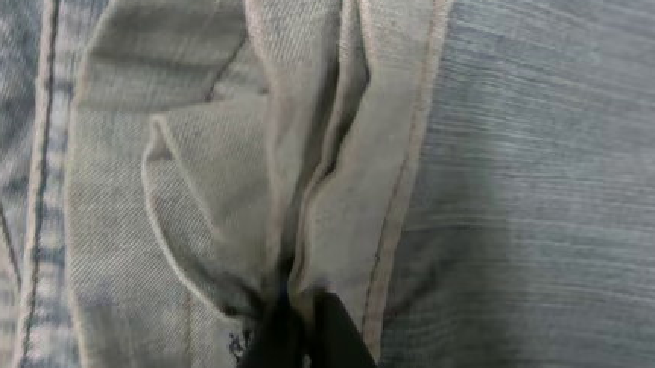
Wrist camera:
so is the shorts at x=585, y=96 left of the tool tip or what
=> no
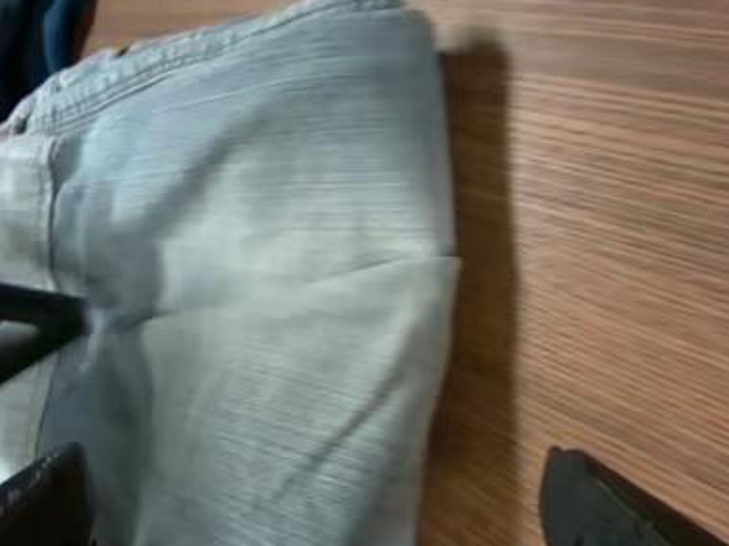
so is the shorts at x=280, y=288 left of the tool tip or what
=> yes
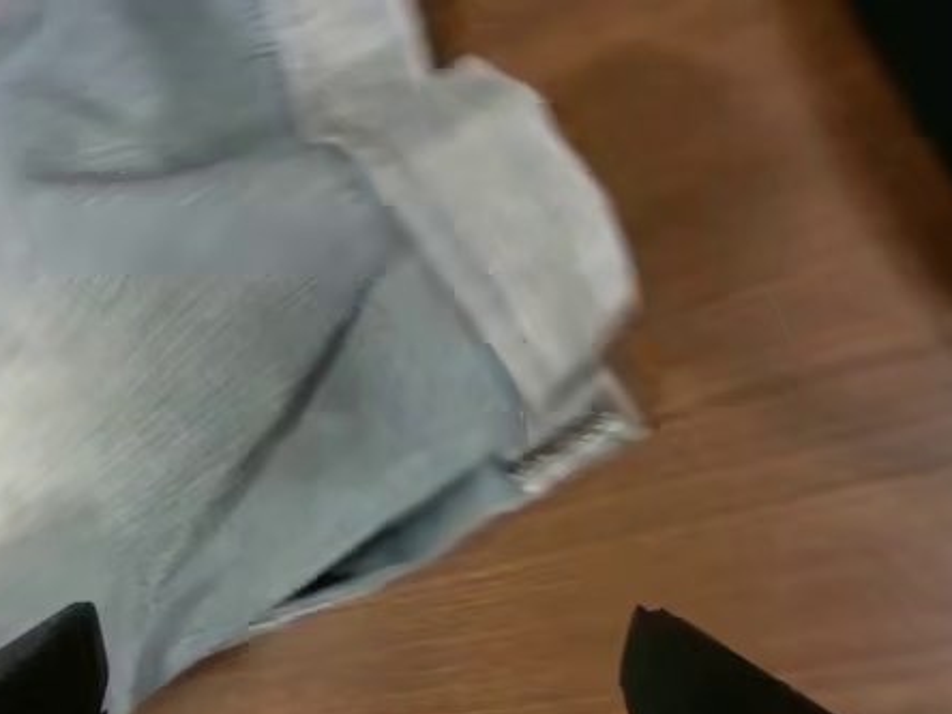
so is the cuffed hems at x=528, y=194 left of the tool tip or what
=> no
